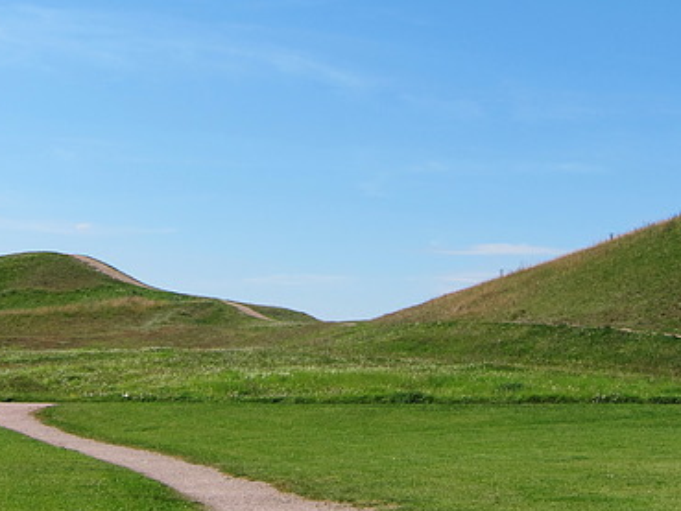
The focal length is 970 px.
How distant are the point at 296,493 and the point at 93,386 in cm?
3602

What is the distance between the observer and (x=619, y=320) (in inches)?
2829

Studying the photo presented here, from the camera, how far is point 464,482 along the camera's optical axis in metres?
22.2

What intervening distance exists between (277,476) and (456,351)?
48376 mm

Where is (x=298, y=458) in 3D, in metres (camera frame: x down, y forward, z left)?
(5.55, 27.28, 1.15)

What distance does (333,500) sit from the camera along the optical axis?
20009mm

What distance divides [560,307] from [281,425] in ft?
150

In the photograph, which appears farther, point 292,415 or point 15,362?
point 15,362

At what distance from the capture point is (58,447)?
99.8 feet

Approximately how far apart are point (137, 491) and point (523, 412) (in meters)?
23.0

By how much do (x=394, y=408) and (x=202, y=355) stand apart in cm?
3273

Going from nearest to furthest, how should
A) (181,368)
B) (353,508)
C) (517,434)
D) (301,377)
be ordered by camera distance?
(353,508) < (517,434) < (301,377) < (181,368)

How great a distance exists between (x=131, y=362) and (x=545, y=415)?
1476 inches

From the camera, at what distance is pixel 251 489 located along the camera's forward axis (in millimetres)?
21839

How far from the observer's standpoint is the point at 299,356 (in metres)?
73.4

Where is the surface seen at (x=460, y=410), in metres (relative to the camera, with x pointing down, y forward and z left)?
(6.65, 42.46, -5.21)

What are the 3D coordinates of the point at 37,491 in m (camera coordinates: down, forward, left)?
(4.71, 20.08, 6.07)

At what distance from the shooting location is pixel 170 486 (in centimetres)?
2229

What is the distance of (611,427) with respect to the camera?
3472cm

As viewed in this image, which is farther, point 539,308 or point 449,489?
point 539,308

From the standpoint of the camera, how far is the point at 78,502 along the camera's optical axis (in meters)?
18.8

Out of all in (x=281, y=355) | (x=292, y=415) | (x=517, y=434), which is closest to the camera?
(x=517, y=434)
